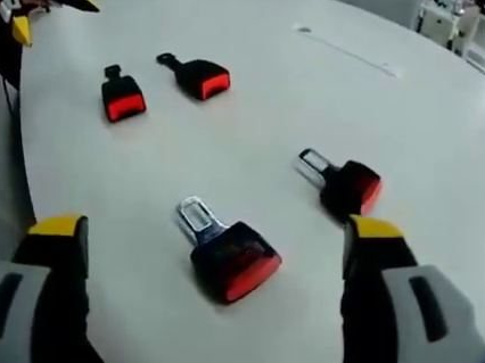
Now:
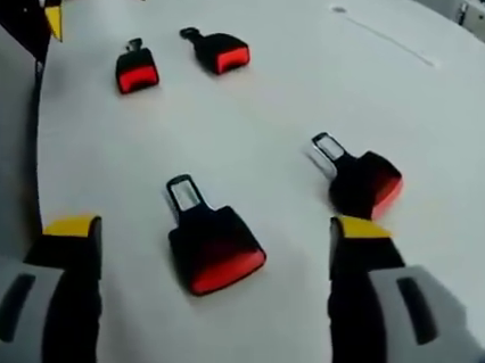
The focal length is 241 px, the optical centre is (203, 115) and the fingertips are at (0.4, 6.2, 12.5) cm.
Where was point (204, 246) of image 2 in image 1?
[228, 258]
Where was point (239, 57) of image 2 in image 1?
[221, 83]
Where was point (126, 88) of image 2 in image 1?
[115, 116]
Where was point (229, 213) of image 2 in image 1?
[242, 227]
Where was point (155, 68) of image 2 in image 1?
[142, 96]
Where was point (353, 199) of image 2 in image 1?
[342, 204]
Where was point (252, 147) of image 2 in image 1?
[245, 166]
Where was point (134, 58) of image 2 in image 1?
[118, 86]
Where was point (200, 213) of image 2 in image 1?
[215, 231]
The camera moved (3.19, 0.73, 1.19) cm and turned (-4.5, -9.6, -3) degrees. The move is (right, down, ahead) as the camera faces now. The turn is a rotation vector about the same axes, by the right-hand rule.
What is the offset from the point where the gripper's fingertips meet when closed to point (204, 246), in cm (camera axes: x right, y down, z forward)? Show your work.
Same point in image 1: (228, 258)
Lens distortion: significant, but it mostly cancels in the depth
Corrected for the turn = (228, 258) rotated by (4.5, 9.6, 3) degrees = (261, 239)
Parallax in x = 261 - 204 = 57 px
Pixels from centre = 261 - 203 = 58 px
Depth = (focal length * move right - pixels from centre * move ahead) / parallax = (241 * 3.19 - 58 * 1.19) / 57 = (768.79 - 69.02) / 57 = 699.77 / 57 = 12.3 cm
Right of the camera ≈ 0.1 cm
Down from the camera ≈ 7.5 cm
From the fingertips = (right, down, depth) - fingertips = (0.1, 7.5, 12.3) - (0.4, 6.2, 12.5) = (-0.3, 1.3, -0.2) cm
If I closed now, would that point be between the fingertips? maybe
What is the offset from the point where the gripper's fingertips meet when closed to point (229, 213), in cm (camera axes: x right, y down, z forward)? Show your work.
Same point in image 1: (242, 227)
Lens distortion: significant, but it mostly cancels in the depth
Corrected for the turn = (242, 227) rotated by (4.5, 9.6, 3) degrees = (277, 212)
Parallax in x = 277 - 229 = 48 px
Pixels from centre = 277 - 203 = 74 px
Depth = (focal length * move right - pixels from centre * move ahead) / parallax = (241 * 3.19 - 74 * 1.19) / 48 = (768.79 - 88.06) / 48 = 680.73 / 48 = 14.2 cm
Right of the camera ≈ 1.6 cm
Down from the camera ≈ 6.2 cm
From the fingertips = (right, down, depth) - fingertips = (1.6, 6.2, 14.2) - (0.4, 6.2, 12.5) = (1.2, 0.0, 1.7) cm
If I closed now, would that point be between the fingertips? no
